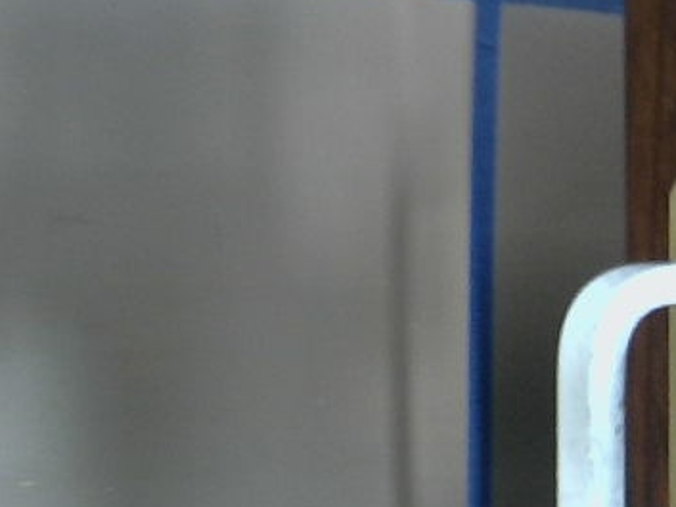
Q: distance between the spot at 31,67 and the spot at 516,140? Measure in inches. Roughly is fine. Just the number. 7
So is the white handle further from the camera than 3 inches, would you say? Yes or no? yes
